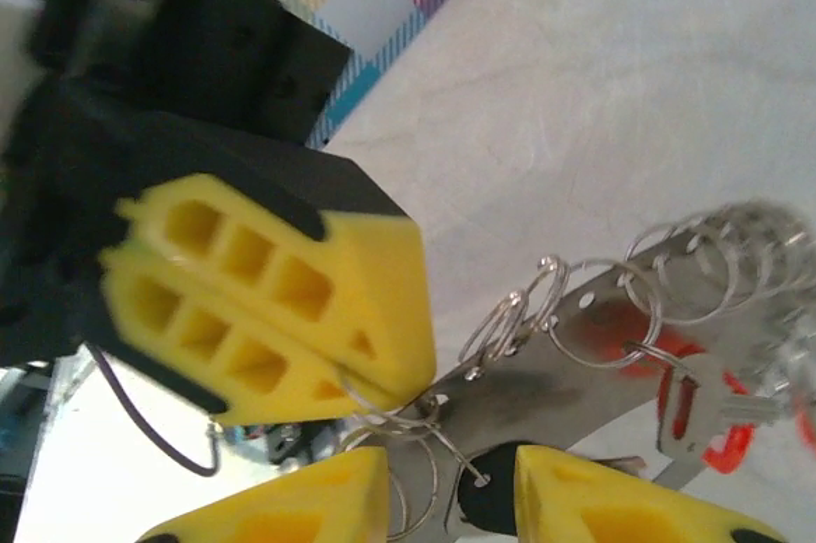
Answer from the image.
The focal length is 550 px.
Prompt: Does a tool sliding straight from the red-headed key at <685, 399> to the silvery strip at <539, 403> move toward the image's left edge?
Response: yes

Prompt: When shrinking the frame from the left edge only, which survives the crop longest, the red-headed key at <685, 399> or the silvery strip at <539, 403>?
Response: the red-headed key

